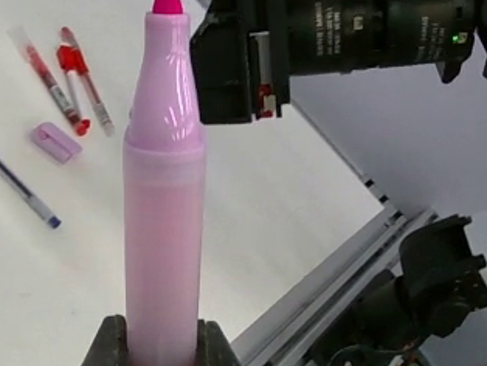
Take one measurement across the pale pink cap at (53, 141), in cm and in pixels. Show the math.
True size: about 4.2 cm
Endpoints: (36, 127), (73, 157)
Size in the image = sqrt((73 - 36)^2 + (157 - 127)^2) = 48 px
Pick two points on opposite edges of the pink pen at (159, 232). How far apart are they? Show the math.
True size: about 1.4 cm
Endpoints: (124, 232), (202, 232)
Size in the image = 202 - 124 = 78 px
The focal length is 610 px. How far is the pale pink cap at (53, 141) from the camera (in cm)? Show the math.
Depth = focal length * true size / size in the image = 610 * 4.2 / 48 = 53.4 cm
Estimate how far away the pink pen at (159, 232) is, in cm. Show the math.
Depth = focal length * true size / size in the image = 610 * 1.4 / 78 = 10.9 cm
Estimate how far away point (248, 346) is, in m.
0.550
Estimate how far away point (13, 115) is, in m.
0.554
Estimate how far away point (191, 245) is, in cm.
11.1
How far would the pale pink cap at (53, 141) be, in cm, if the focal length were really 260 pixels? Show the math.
Depth = focal length * true size / size in the image = 260 * 4.2 / 48 = 22.8 cm
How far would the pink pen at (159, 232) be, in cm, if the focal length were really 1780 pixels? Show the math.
Depth = focal length * true size / size in the image = 1780 * 1.4 / 78 = 31.9 cm
